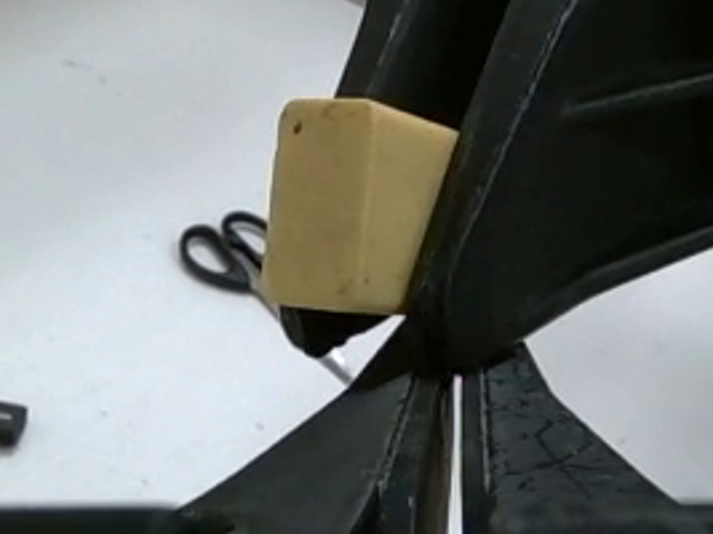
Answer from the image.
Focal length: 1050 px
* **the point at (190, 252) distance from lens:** 0.682 metres
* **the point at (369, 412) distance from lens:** 0.103 metres
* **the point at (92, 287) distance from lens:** 0.651 metres
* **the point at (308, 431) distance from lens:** 0.099 metres
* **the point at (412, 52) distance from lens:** 0.134 metres
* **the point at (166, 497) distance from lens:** 0.546 metres
